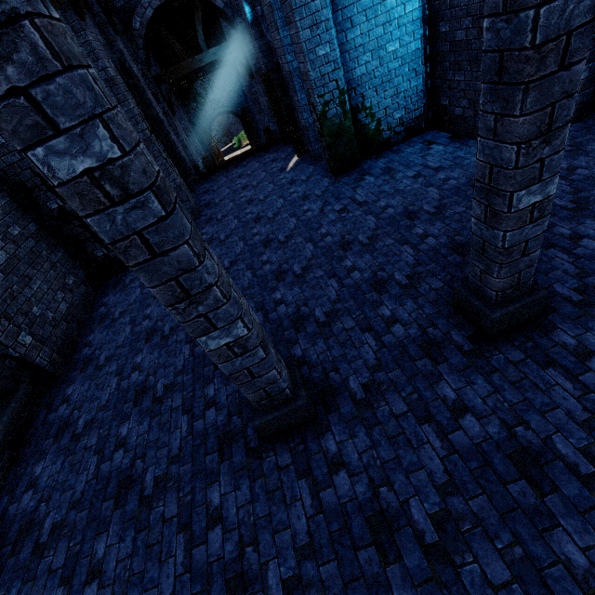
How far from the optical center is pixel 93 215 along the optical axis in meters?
1.81

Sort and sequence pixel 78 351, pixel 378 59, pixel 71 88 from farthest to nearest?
pixel 378 59 > pixel 78 351 > pixel 71 88

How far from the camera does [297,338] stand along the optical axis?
191 inches

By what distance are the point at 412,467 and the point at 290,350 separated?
7.46 ft

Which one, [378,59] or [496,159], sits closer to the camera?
[496,159]

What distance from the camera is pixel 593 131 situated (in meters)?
6.16

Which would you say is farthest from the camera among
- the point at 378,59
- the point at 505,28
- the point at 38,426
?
the point at 378,59

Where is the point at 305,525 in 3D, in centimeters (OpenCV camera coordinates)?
(8, 232, 302)

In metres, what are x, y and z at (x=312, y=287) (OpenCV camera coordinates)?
(0.29, -0.18, 5.61)

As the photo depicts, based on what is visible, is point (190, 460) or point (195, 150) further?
point (195, 150)

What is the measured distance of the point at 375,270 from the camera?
538 cm

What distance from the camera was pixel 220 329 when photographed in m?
2.60

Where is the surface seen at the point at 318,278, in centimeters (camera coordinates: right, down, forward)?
(40, -37, 575)

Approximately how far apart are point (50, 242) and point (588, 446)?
10.8m

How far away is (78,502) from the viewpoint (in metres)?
4.06

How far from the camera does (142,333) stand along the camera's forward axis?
6.42 m

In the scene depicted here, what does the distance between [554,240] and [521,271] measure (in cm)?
208

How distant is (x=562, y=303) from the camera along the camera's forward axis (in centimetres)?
377

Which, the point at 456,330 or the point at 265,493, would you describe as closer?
the point at 265,493

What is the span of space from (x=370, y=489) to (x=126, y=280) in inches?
327

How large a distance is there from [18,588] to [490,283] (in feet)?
21.6

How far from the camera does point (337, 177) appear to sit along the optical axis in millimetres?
8820

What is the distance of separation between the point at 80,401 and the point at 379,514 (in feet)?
18.1
